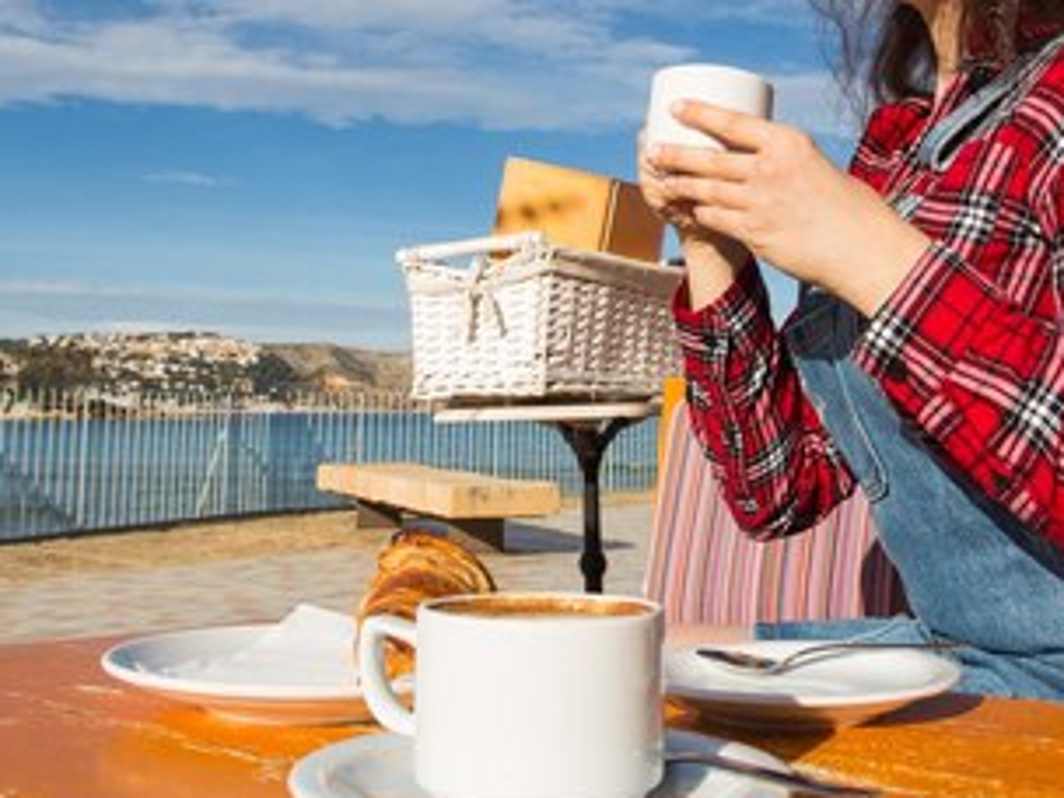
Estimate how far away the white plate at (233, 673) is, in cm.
112.0
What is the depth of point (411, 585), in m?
1.152
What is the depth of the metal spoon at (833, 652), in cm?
118.1
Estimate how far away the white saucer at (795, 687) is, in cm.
107.2
